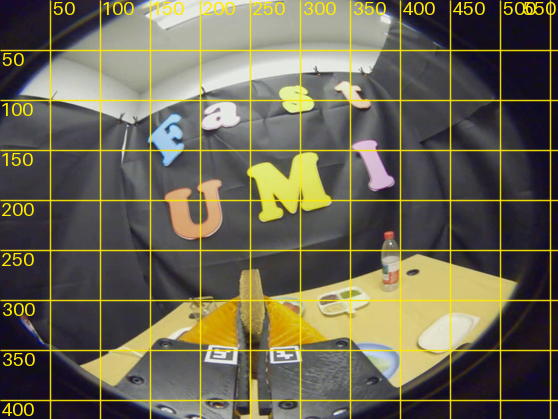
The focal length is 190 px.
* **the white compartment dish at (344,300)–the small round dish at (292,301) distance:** 19.0 centimetres
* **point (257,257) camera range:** 84.7 centimetres
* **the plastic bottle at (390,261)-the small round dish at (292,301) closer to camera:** the plastic bottle
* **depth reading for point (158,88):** 108.0 centimetres
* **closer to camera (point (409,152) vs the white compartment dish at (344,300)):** the white compartment dish at (344,300)
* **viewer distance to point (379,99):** 87.9 centimetres
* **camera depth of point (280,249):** 85.5 centimetres
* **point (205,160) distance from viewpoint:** 91.5 centimetres
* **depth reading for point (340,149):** 91.3 centimetres
